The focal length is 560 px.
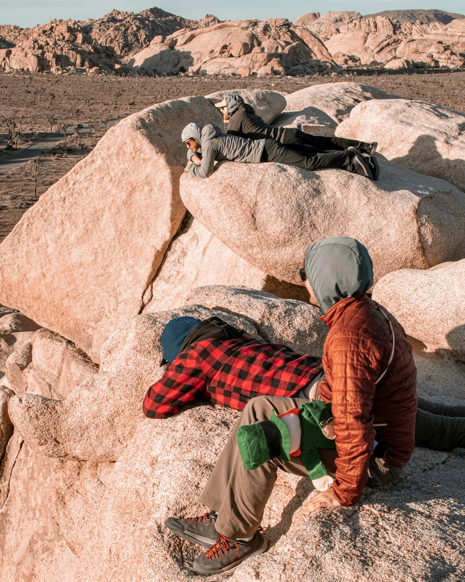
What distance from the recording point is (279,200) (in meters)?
6.15

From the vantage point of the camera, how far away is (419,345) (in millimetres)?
5617

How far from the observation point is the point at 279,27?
64125 millimetres

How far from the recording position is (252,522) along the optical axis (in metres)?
2.62

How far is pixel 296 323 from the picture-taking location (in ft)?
15.4

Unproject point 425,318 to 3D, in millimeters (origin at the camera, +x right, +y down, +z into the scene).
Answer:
(1820, 261, 5309)

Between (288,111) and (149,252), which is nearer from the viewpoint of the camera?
(149,252)

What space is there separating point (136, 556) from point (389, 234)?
449 centimetres

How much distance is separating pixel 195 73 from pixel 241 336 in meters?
55.9

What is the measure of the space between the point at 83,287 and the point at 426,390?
4523 millimetres

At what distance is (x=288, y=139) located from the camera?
707cm

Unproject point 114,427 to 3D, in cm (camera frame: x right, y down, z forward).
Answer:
(-85, 97, 403)

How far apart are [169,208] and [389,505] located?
5167 millimetres

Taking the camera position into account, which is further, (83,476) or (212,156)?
(212,156)

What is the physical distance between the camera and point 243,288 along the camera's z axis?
212 inches

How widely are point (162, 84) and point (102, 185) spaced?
41360 mm

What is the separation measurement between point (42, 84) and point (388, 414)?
51036 mm

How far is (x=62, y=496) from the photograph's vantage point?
4191mm

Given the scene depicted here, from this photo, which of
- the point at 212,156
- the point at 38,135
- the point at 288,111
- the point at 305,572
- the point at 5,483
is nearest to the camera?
the point at 305,572

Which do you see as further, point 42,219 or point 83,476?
point 42,219

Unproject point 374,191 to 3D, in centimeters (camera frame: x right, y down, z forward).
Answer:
(165, -116, 651)

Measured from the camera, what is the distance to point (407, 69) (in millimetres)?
50125

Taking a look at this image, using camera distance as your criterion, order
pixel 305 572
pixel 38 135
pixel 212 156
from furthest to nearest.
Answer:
pixel 38 135 > pixel 212 156 > pixel 305 572
